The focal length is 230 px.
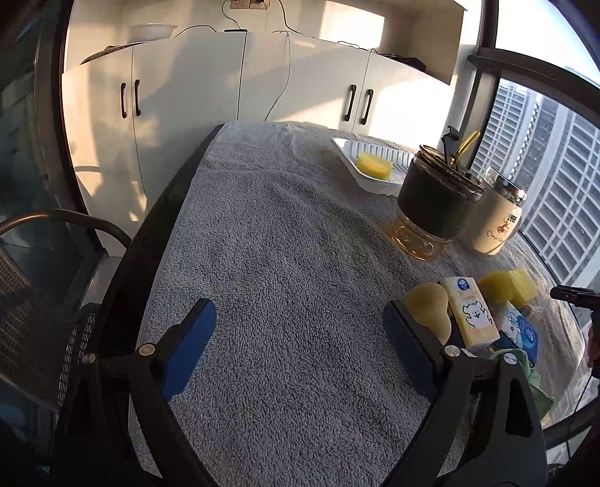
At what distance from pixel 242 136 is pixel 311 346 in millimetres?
455

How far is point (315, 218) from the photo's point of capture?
0.263 meters

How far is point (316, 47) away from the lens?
509mm

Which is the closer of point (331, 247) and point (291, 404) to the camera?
point (291, 404)

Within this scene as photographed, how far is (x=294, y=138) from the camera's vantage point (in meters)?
0.492

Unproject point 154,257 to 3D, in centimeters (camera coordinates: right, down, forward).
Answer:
(-13.5, 1.6, 18.8)

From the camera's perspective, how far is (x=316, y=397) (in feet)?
0.399

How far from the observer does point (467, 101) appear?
1.962 ft

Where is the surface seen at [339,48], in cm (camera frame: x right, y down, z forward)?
(12.5, -58.0, 51.3)

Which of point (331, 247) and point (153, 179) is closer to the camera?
point (331, 247)

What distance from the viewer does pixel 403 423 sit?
0.107 meters

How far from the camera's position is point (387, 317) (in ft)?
0.336

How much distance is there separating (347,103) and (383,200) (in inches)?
19.55

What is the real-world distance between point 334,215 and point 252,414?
226 millimetres

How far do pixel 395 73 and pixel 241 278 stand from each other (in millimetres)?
792

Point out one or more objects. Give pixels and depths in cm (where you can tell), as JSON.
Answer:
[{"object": "yellow tissue pack", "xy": [471, 313], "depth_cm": 15.4}, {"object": "white tray", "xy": [349, 148]}, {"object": "blue tissue pack", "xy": [521, 332]}, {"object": "yellow sponge", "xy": [374, 164], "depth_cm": 37.0}, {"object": "dark-sleeved amber glass jar", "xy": [431, 202]}, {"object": "mesh chair", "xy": [34, 307]}]

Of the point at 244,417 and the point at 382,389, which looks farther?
the point at 382,389

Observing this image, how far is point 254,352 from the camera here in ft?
0.459
